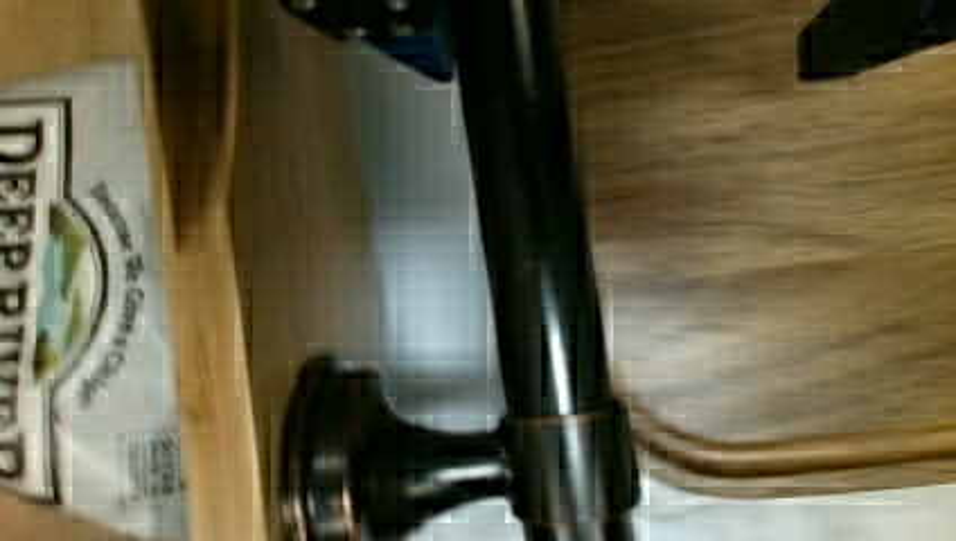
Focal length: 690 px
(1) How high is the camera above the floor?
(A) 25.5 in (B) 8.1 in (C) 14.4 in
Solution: B
